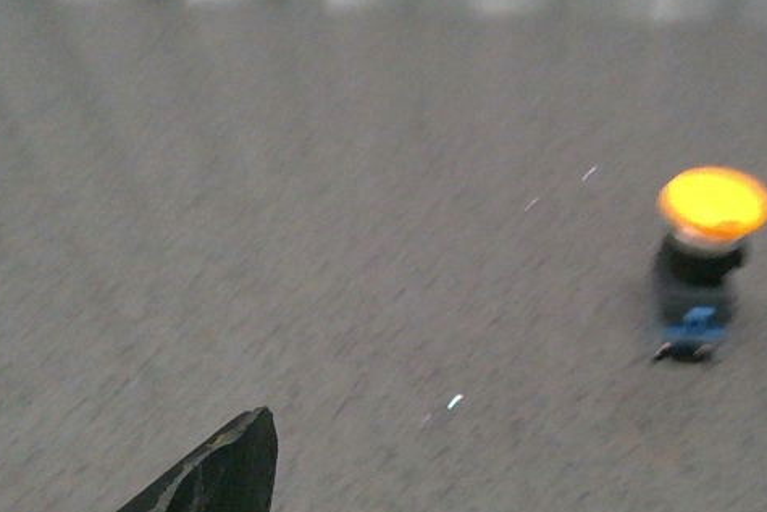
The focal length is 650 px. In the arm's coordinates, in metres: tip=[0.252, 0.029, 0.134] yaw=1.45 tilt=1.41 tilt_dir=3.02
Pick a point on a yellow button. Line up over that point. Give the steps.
Yellow button: at (722, 204)
Where the gripper would land: below the picture
Offset right in the picture ≈ 0.086 m
Offset up in the picture ≈ 0.144 m
Picture right, in the arm's axes = (cos(yaw), sin(yaw)) = (cos(1.45), sin(1.45)) = (0.121, 0.993)
Picture up, in the arm's axes = (-sin(yaw), cos(yaw)) = (-0.993, 0.121)
Move = offset right × picture right + offset up × picture up = 0.086 × (0.121, 0.993) + 0.144 × (-0.993, 0.121) = (-0.133, 0.103) m
Target = tip + move = (0.252, 0.029) + (-0.133, 0.103) = (0.119, 0.132) m
Length of the move = √((-0.133)² + 0.103²) = 0.168 m
Lined up before the move (within 0.02 m)? 0.168 ≥ 0.02, so no
